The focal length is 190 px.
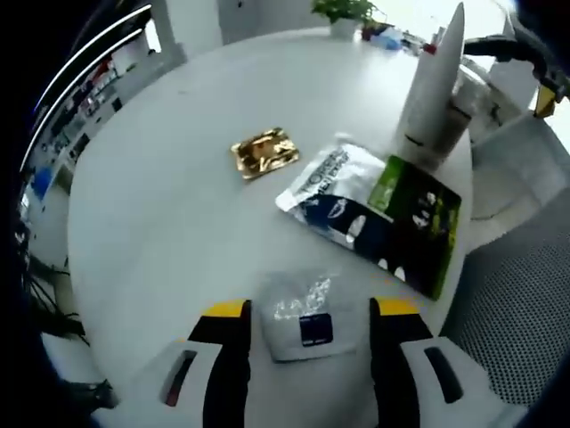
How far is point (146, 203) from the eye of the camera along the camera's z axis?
164mm

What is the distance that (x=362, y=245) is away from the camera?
0.136m

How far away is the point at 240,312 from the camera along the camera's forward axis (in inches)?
3.44

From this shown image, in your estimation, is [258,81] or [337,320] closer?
[337,320]

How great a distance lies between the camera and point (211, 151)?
0.634 ft

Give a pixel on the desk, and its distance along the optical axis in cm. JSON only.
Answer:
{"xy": [160, 205], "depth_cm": 16.2}

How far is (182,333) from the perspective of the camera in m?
0.106

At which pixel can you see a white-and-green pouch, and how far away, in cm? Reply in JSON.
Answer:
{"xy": [374, 212], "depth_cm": 14.7}

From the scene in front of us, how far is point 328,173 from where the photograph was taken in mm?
167

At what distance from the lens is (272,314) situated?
11.7 centimetres

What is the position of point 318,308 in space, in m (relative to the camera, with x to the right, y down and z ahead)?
(0.011, 0.061, 0.118)

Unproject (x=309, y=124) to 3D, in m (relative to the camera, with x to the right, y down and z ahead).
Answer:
(0.009, -0.113, 0.206)

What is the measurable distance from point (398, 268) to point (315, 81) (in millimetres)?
321

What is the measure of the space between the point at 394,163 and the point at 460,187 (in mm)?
95

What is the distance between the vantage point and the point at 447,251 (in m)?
0.130

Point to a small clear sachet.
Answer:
(301,323)

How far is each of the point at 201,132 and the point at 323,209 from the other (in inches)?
7.95

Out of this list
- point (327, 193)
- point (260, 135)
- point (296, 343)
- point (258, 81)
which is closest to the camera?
point (296, 343)

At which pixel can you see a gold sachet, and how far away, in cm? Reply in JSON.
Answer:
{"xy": [264, 152], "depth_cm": 18.5}

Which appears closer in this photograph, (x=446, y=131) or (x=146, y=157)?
(x=446, y=131)

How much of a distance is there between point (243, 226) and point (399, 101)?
31.2 centimetres
